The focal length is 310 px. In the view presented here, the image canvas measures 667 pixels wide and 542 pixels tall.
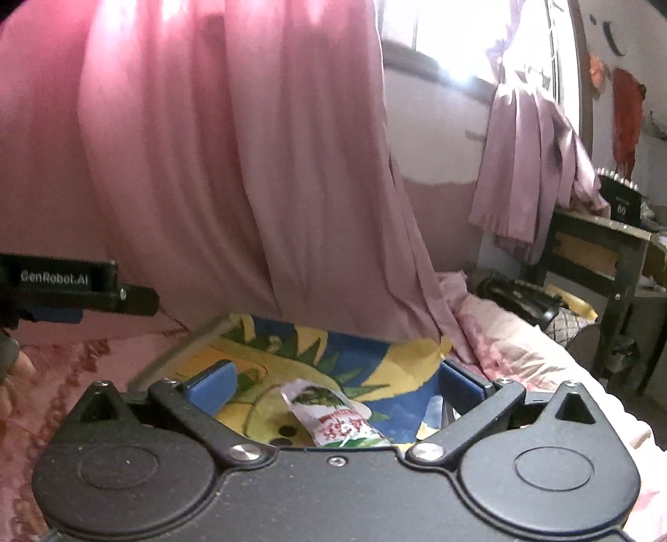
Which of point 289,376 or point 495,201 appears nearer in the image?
point 289,376

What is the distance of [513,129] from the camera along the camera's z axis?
0.62 meters

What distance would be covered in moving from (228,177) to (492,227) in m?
0.62

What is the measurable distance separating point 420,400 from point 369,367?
97 mm

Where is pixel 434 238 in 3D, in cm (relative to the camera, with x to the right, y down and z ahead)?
(23.2, -11.8, 71.0)

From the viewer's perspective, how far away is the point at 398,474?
0.05 metres

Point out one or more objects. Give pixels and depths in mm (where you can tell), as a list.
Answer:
- black bag (517, 298): 560 mm
- dark table (605, 259)

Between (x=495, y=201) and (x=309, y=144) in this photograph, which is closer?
(x=309, y=144)

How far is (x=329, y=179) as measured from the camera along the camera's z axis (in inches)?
21.60

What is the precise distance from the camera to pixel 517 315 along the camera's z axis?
536 millimetres

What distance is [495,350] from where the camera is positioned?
43.0 cm

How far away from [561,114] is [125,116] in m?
0.97

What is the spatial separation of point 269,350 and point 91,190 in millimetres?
423

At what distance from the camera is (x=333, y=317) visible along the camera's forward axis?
1.897ft

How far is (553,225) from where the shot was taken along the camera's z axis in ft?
2.40

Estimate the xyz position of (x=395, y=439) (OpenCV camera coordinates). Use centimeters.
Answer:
(6.3, 16.2, 30.3)

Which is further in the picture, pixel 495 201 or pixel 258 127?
pixel 495 201

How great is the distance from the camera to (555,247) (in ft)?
2.40
